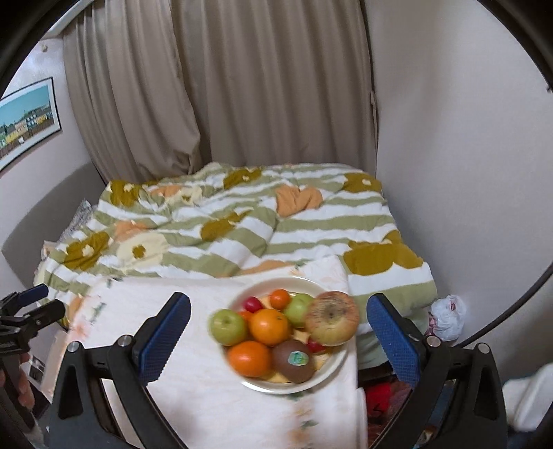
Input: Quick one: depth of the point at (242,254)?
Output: 672 mm
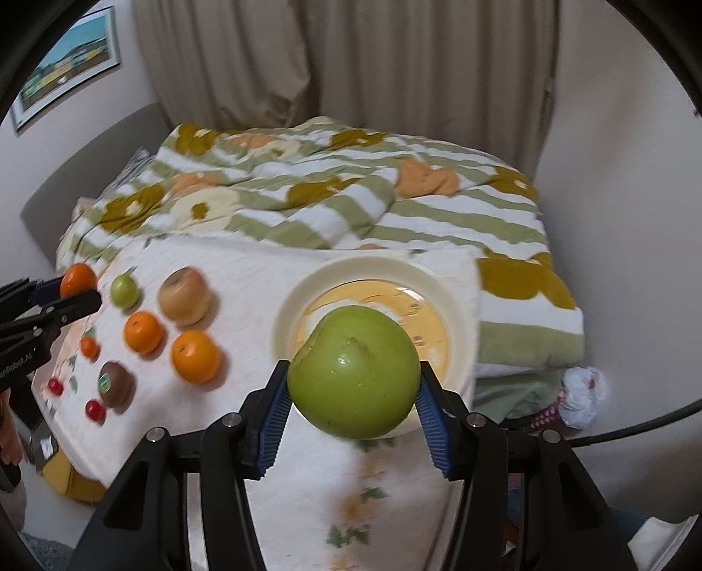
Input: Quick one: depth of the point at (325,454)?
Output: 215 mm
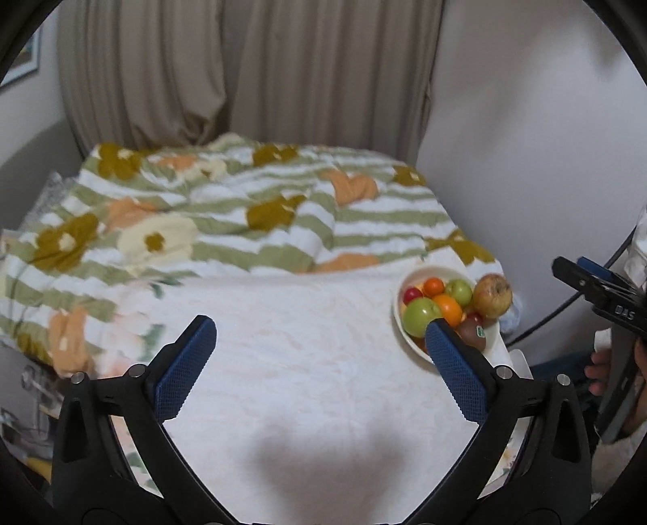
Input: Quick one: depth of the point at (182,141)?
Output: 1095 mm
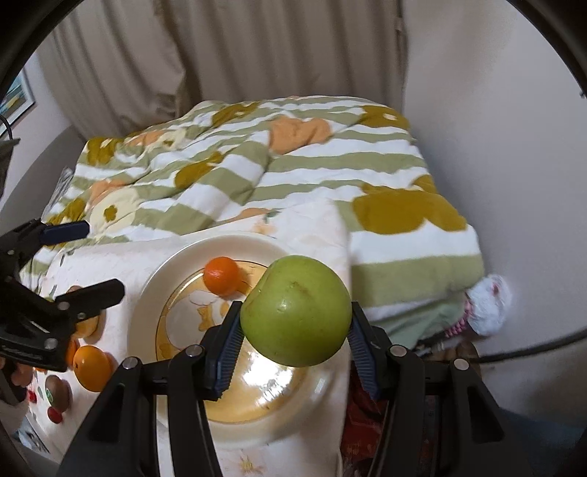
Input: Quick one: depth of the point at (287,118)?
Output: 706 mm
